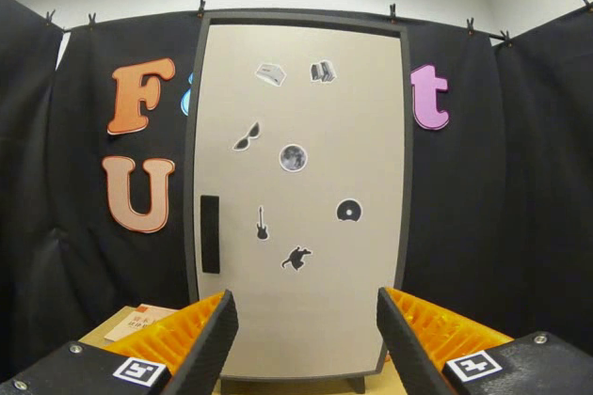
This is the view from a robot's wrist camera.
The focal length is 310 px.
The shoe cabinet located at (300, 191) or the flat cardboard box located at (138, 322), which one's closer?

The shoe cabinet.

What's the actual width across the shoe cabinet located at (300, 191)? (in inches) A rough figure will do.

About 14 inches, judging by the image.

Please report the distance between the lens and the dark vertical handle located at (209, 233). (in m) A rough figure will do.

Estimated at 0.44 metres.

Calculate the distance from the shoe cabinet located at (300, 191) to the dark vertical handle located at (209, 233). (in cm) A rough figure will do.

roughly 16 centimetres

